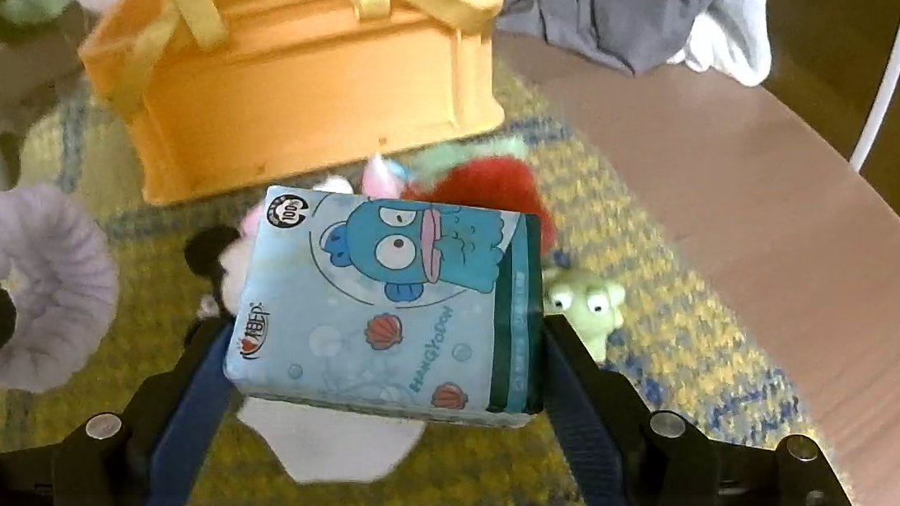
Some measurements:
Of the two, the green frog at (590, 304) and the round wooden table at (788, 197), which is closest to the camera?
green frog

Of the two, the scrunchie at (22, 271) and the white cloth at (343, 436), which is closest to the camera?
scrunchie

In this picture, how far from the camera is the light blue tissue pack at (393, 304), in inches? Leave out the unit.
4.1

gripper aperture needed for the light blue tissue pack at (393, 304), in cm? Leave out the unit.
6.5

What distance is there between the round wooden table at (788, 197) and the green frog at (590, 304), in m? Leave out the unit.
0.247

